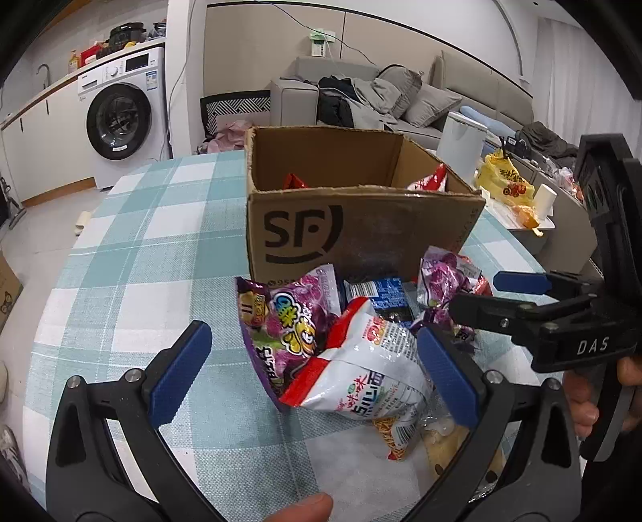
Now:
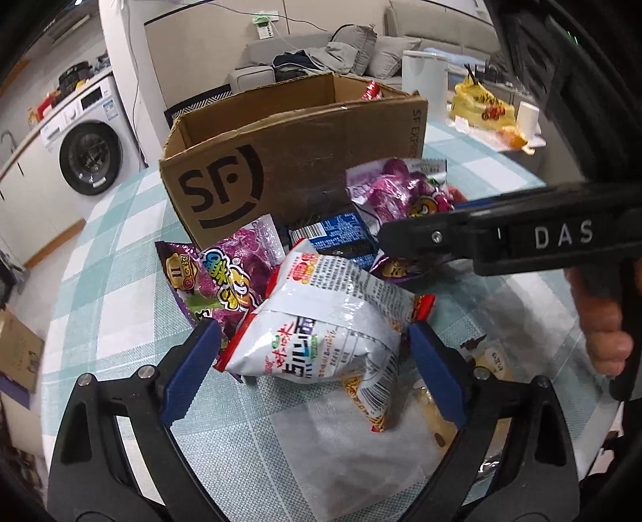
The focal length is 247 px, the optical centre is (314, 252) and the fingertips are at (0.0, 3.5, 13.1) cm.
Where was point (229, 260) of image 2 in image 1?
[300, 309]
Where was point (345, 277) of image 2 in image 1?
[406, 344]
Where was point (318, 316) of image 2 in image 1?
[386, 372]
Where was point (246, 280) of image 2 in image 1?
[312, 329]
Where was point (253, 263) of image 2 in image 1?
[318, 313]
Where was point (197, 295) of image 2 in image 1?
[262, 333]
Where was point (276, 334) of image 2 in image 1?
[353, 382]
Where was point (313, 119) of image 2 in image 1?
[399, 199]
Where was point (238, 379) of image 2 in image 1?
[280, 408]
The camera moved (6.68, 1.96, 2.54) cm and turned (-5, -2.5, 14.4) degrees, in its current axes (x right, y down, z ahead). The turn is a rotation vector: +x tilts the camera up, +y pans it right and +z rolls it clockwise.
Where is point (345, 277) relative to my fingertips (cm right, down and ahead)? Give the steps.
In image 1: (406, 344)
Lens distortion: too large to triangulate
Depth: about 12.8 cm
Right of the camera = (x - centre x) * depth / focal length = (345 - 314) * 12.8 / 247 = 1.6 cm
Down from the camera = (y - centre y) * depth / focal length = (277 - 252) * 12.8 / 247 = 1.3 cm
Offset = (right, down, depth) - fingertips = (1.6, 1.3, 12.8) - (0.0, 3.5, 13.1) = (1.6, -2.2, -0.3) cm
Between the fingers? no
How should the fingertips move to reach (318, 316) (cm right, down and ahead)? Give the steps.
In image 1: (386, 372)
Lens distortion: too large to triangulate
Depth: about 11.7 cm
Right of the camera = (x - centre x) * depth / focal length = (318 - 314) * 11.7 / 247 = 0.2 cm
Down from the camera = (y - centre y) * depth / focal length = (316 - 252) * 11.7 / 247 = 3.0 cm
Offset = (right, down, depth) - fingertips = (0.2, 3.0, 11.7) - (0.0, 3.5, 13.1) = (0.2, -0.5, -1.4) cm
Between the fingers? yes
